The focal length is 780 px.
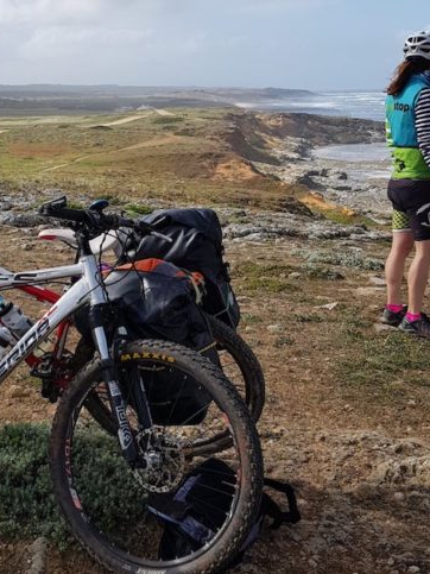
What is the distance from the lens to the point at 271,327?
857 cm

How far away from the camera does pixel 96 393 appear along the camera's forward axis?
3983 millimetres

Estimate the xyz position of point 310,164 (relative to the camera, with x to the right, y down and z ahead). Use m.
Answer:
(7.74, -10.09, 65.63)

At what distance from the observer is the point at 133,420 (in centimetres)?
372

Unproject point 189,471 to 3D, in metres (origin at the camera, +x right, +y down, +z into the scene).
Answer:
(-0.14, 0.95, 4.03)

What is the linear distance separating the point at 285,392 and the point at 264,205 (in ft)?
68.8

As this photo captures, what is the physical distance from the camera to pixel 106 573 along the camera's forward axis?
12.2ft

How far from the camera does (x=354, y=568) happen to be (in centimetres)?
395

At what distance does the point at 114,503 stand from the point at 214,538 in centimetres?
65

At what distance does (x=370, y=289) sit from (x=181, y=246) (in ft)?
22.8

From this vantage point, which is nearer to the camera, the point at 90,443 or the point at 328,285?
the point at 90,443

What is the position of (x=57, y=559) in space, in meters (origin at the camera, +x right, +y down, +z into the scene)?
(-0.78, 1.36, 3.82)

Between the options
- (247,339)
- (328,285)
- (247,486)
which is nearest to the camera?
(247,486)

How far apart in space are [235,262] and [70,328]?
865 cm

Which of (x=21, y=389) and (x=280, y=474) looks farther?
(x=21, y=389)

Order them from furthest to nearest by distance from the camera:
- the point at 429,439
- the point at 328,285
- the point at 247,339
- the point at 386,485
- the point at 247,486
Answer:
the point at 328,285 → the point at 247,339 → the point at 429,439 → the point at 386,485 → the point at 247,486

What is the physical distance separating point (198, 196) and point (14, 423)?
77.3ft

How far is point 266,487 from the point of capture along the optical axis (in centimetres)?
447

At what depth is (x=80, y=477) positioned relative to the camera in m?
4.01

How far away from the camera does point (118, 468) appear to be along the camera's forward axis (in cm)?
412

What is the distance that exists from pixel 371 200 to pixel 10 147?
36.3 meters

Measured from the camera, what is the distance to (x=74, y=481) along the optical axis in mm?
3781

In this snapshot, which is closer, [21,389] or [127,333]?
[127,333]
